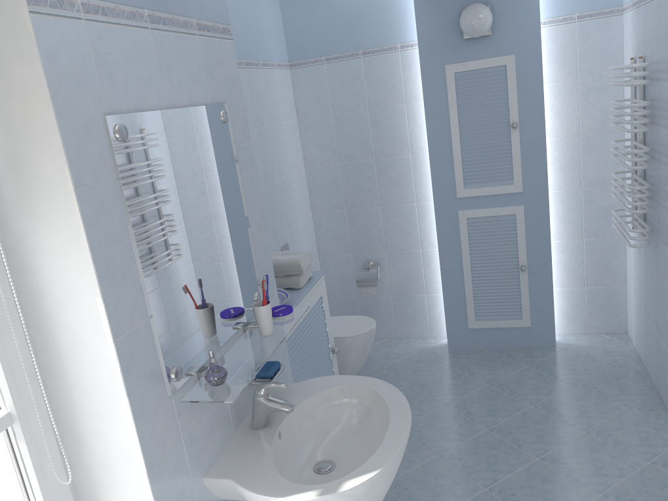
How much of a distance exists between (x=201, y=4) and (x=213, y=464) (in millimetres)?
1332

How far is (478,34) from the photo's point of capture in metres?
3.24

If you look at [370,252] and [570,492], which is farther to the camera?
[370,252]

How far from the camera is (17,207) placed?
1.21m

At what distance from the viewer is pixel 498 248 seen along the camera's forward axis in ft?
12.2

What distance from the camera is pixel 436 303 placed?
4137 millimetres

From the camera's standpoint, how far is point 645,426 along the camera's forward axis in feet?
9.38

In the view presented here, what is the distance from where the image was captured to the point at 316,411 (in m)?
1.92

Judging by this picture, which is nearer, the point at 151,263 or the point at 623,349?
the point at 151,263

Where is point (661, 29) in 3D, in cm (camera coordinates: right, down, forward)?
(148, -100, 262)

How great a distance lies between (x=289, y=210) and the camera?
12.3 feet

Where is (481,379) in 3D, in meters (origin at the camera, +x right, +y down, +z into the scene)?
(0.90, 0.79, 3.54)

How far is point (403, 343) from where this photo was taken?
419 cm

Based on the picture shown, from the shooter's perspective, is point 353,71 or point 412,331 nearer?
point 353,71

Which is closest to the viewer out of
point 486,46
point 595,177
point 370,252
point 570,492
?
point 570,492

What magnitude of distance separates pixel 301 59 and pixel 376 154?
2.66 ft

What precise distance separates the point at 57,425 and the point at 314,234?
2.95 metres

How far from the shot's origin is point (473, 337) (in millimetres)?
3927

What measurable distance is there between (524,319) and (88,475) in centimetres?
304

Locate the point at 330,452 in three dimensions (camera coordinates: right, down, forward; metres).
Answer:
(-0.01, 0.63, 1.81)

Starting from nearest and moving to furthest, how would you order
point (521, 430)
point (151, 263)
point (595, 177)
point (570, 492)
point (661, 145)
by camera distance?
point (151, 263)
point (570, 492)
point (661, 145)
point (521, 430)
point (595, 177)

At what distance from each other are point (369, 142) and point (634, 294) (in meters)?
1.93

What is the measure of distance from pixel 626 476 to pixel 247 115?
8.44 ft
